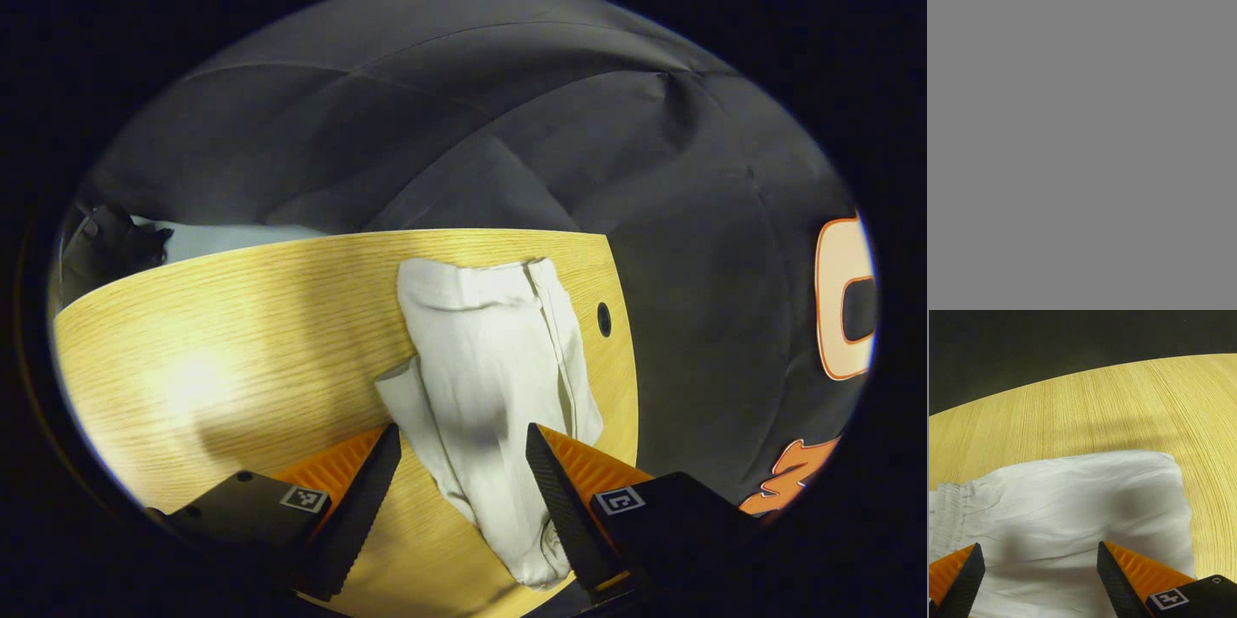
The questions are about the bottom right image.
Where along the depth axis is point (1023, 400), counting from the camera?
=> Approximately 42.9 centimeters.
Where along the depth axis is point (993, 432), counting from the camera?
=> Approximately 39.8 centimeters.
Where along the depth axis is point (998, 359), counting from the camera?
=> Approximately 35.6 centimeters.
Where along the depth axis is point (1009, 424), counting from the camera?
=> Approximately 40.0 centimeters.
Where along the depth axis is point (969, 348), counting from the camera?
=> Approximately 31.3 centimeters.
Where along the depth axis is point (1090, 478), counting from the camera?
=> Approximately 26.6 centimeters.
